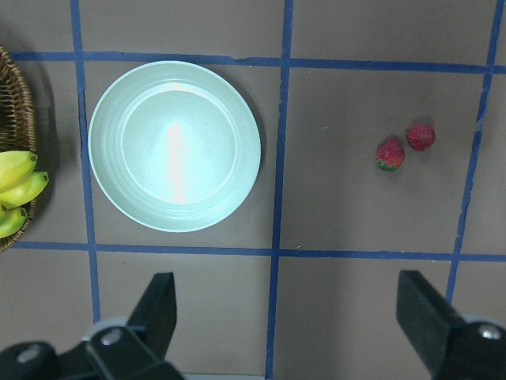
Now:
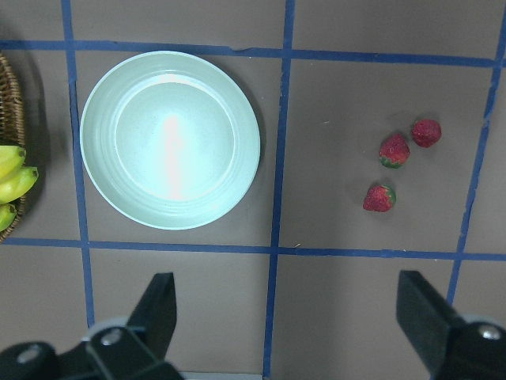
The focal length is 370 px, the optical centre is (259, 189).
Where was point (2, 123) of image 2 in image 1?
[14, 131]
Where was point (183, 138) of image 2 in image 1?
[186, 143]
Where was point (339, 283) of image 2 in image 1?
[339, 285]
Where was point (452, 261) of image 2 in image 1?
[450, 262]
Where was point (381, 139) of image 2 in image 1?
[377, 143]
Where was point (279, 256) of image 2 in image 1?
[280, 257]
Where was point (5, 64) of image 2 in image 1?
[18, 74]
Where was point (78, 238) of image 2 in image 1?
[85, 241]
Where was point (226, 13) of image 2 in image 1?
[227, 25]
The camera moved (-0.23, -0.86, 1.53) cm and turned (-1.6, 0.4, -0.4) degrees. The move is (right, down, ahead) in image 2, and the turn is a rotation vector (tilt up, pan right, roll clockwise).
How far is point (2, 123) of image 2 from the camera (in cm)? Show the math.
Match in image 1: (14, 131)
Lens distortion: small
With the camera's turn undone = (14, 131) rotated by (1.6, -0.4, 0.4) degrees = (10, 118)
Disparity in x = 10 − 2 = 8 px, too small to triangulate
Depth ≈ 41.5 cm
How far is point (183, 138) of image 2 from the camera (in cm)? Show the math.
Match in image 1: (186, 143)
Lens distortion: small
With the camera's turn undone = (186, 143) rotated by (1.6, -0.4, 0.4) degrees = (183, 132)
Disparity in y = 132 − 138 = -6 px, too small to triangulate
Depth ≈ 42.3 cm
